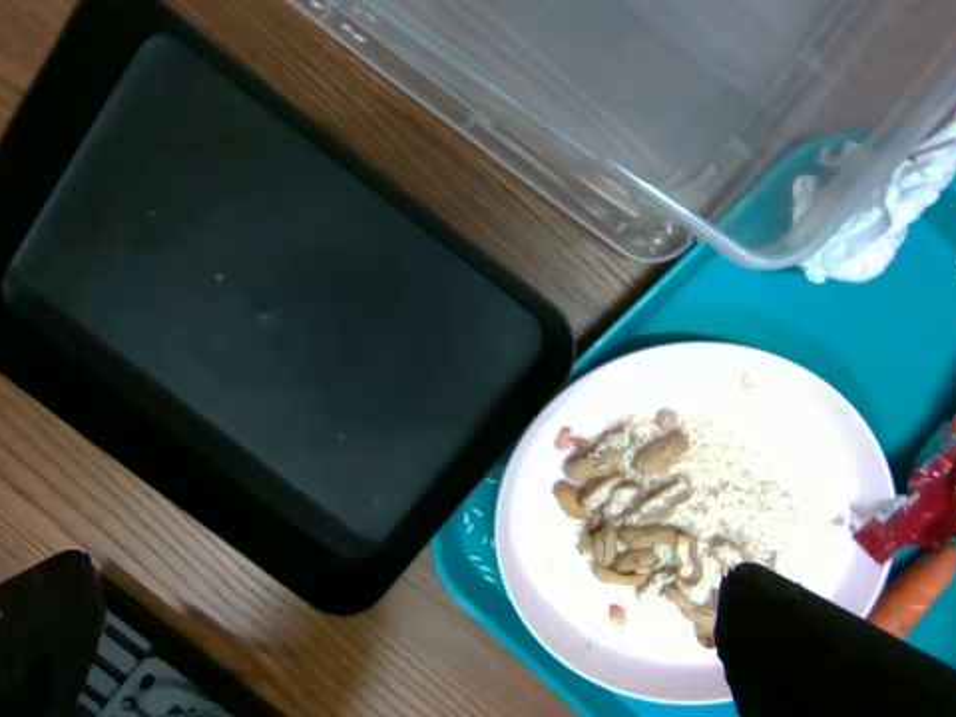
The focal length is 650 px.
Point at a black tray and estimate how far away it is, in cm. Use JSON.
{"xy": [192, 275], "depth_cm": 33.3}
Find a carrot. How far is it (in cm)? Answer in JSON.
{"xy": [913, 594], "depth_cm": 30.9}
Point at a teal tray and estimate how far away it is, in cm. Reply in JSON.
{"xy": [899, 335], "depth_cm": 30.6}
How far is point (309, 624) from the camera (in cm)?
36.5
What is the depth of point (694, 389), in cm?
31.3
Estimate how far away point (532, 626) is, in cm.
33.0
